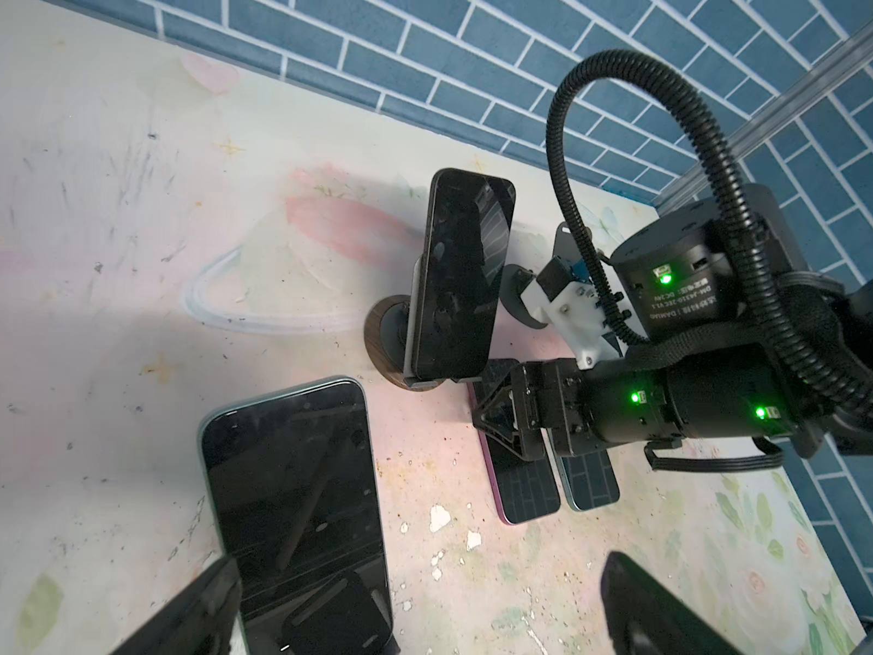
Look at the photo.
whats the distance to the phone at (470, 198) from the gripper fingers
Answer in a sentence.
Distance is 9.3in.
